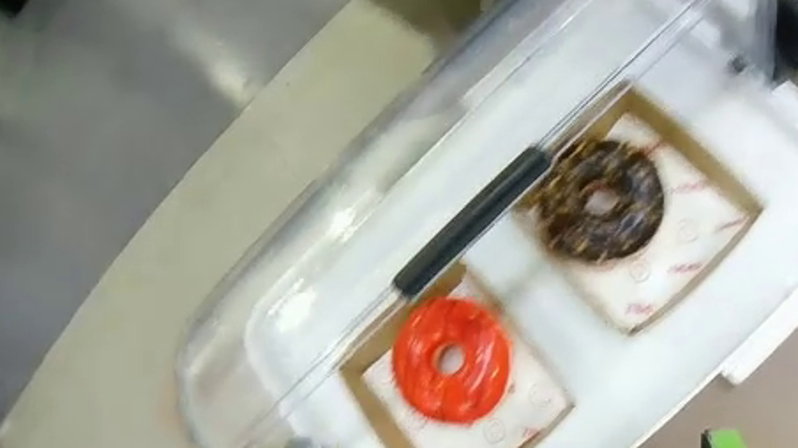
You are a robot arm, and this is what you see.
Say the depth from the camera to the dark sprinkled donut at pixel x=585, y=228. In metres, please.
~0.442 m.

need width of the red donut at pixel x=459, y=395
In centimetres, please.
~8.5 cm.

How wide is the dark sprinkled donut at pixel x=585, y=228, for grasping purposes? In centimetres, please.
~9.0 cm.

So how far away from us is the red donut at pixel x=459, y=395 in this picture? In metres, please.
~0.441 m.

